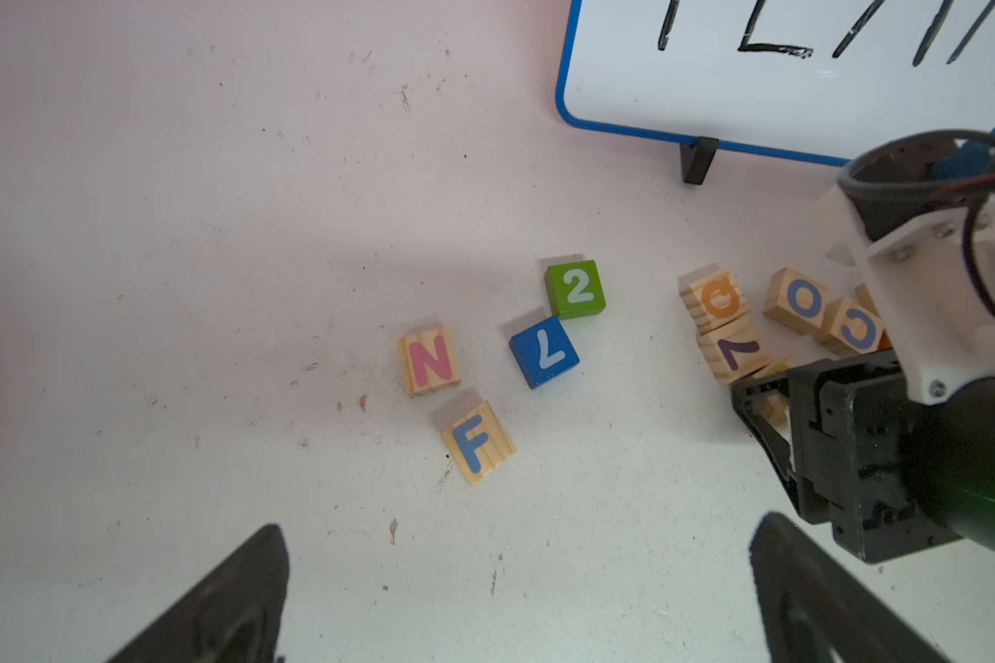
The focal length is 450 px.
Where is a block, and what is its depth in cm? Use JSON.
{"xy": [542, 347], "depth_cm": 25.1}
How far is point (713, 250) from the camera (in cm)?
30.2
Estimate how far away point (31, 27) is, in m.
0.301
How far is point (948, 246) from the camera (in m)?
0.166
